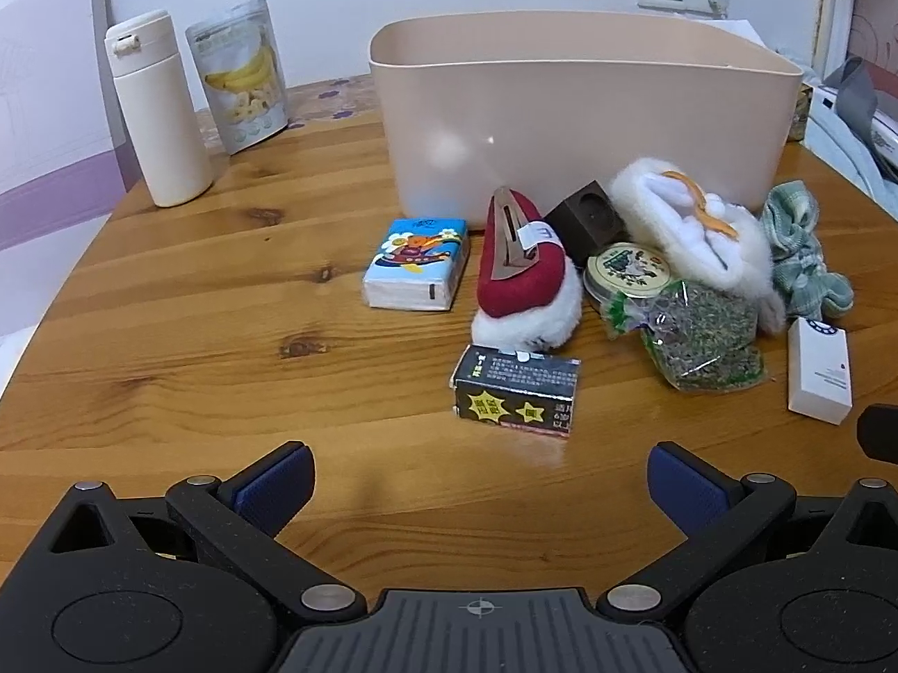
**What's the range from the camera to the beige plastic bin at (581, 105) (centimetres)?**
It's roughly 27 centimetres from the lens.

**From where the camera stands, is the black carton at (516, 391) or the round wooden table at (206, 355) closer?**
The black carton is closer to the camera.

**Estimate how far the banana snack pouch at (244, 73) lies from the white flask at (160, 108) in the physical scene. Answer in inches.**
Estimated: 5 inches.

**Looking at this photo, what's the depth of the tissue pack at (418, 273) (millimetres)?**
I'd estimate 273 millimetres.

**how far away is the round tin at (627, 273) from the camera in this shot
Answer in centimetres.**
Depth: 27 centimetres.

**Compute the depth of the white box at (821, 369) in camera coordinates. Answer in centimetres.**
Depth: 22 centimetres.

